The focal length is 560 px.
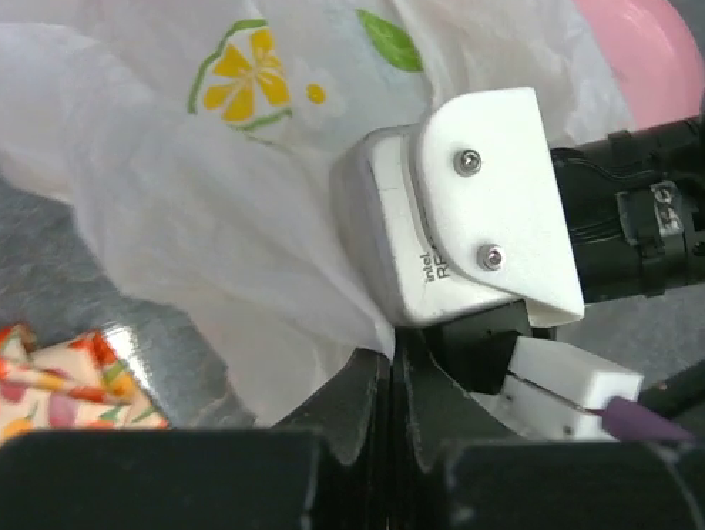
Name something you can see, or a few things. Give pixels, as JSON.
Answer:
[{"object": "plastic bag", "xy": [221, 173]}]

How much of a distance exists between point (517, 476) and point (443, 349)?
91mm

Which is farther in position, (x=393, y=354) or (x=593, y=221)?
(x=593, y=221)

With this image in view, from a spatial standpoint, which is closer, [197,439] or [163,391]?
[197,439]

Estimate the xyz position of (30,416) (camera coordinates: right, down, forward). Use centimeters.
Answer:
(-18.7, 8.9, 34.1)

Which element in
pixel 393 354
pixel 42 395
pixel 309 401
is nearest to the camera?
pixel 309 401

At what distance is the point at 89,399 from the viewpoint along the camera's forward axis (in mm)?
349

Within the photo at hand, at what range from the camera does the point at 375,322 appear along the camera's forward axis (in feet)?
0.408

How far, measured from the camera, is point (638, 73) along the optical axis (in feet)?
1.663

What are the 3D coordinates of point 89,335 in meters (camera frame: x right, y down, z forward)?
(-0.164, 0.044, 0.363)

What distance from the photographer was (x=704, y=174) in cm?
15.9

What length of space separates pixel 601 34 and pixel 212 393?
0.457m

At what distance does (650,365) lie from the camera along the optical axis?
19.60 inches

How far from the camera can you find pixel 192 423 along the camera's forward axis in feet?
1.278

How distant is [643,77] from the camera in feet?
1.667

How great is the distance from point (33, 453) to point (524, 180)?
0.354 feet

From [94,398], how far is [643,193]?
32.5cm

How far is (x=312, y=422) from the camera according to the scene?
0.271ft
